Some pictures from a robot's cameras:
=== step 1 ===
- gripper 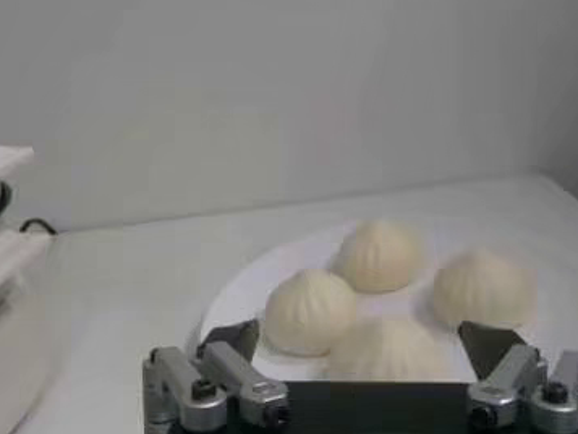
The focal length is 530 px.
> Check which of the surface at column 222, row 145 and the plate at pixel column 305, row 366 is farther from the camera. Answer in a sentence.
Of the surface at column 222, row 145 and the plate at pixel column 305, row 366, the one sitting further away is the surface at column 222, row 145.
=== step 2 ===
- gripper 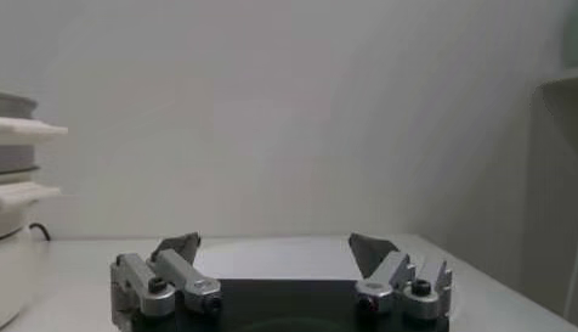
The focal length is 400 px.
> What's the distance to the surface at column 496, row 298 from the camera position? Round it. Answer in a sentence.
The distance from the camera to the surface at column 496, row 298 comes out to 19 inches.
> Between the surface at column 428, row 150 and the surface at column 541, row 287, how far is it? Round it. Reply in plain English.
Straight-line distance, the surface at column 541, row 287 to the surface at column 428, row 150: 15 inches.
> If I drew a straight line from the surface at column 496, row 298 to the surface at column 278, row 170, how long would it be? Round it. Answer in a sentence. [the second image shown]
The distance from the surface at column 496, row 298 to the surface at column 278, row 170 is 16 inches.
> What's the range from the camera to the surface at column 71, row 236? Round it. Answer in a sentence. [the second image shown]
Relative to the camera, the surface at column 71, row 236 sits at a depth of 28 inches.
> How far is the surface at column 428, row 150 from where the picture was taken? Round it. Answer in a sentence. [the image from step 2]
Along the camera's viewing axis, the surface at column 428, row 150 is 31 inches out.
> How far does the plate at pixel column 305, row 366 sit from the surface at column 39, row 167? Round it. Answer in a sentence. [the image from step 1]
The segment joining the surface at column 39, row 167 and the plate at pixel column 305, row 366 has a length of 19 inches.
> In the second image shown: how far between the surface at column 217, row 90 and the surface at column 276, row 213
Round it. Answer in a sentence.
The 3D distance between the surface at column 217, row 90 and the surface at column 276, row 213 comes to 10 inches.
